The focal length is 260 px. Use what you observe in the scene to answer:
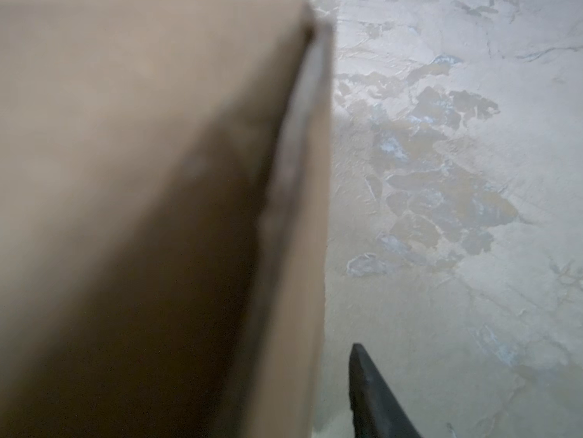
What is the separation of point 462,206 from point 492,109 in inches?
3.45

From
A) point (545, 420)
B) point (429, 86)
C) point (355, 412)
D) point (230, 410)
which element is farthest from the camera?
point (429, 86)

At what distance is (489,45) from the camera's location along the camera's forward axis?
0.220 metres

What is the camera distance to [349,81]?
0.744 feet

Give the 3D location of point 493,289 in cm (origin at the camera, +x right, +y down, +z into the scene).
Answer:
(11.8, 3.9, 14.9)

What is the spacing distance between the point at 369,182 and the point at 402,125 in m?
0.056

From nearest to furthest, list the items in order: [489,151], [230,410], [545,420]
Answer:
[230,410] < [545,420] < [489,151]

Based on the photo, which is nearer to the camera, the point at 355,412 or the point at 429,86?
the point at 355,412

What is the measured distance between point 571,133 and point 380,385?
229 millimetres

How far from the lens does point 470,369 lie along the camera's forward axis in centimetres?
13.7

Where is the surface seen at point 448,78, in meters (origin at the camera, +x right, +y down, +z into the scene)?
(0.133, -0.112, 0.213)

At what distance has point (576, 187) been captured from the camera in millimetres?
163

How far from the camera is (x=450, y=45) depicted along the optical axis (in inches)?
8.91

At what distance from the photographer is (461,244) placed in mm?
161

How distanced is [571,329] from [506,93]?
16.3cm

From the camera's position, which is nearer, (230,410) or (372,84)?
(230,410)

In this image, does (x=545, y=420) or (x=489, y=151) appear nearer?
(x=545, y=420)

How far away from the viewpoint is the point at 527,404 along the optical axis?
0.128m

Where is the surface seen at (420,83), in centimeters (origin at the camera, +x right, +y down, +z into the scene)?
(11.0, -10.8, 21.5)

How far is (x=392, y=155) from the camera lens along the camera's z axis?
0.193 meters

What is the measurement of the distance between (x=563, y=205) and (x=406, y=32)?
0.624 feet

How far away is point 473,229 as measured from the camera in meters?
0.164

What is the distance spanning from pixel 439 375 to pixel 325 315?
66 millimetres
